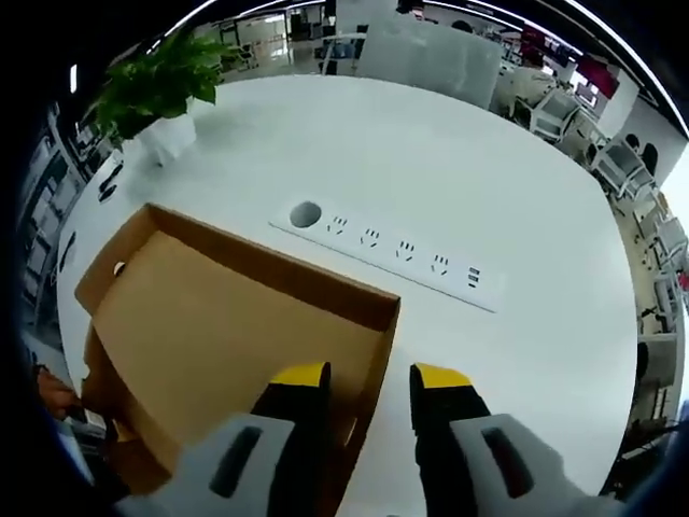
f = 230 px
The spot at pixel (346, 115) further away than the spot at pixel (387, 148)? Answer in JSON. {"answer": true}
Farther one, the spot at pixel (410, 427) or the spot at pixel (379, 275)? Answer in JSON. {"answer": "spot at pixel (379, 275)"}
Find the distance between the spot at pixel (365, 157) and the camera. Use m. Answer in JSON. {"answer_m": 0.328}
